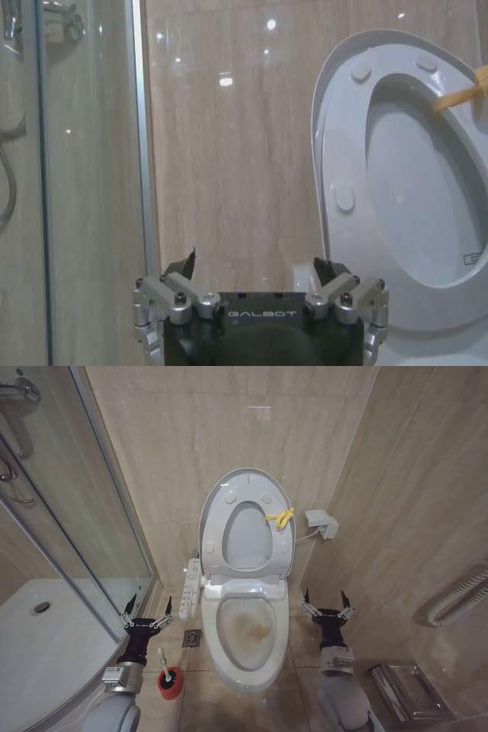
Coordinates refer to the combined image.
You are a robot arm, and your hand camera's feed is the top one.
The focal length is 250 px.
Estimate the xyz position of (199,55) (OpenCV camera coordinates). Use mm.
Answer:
(-144, -305, 760)

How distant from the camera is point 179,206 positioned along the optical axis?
71.4 cm

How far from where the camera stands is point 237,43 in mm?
771

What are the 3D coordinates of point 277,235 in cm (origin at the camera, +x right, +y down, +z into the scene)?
(9.1, 10.2, 71.7)

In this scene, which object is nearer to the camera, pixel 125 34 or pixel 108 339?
pixel 108 339

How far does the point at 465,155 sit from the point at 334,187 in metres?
0.27

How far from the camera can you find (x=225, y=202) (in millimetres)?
721

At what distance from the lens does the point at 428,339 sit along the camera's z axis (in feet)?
1.45

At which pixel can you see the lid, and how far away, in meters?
(412,198), 0.497 meters

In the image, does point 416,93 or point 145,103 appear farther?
point 145,103

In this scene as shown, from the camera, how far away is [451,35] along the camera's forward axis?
2.634 ft

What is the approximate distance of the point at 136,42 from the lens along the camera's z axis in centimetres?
69.8

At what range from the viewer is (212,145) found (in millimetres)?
735

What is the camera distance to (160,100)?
739 millimetres

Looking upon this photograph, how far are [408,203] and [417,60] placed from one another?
217 millimetres

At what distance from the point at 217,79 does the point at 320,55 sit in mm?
331

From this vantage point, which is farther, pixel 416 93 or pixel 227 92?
pixel 227 92

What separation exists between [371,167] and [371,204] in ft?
0.39
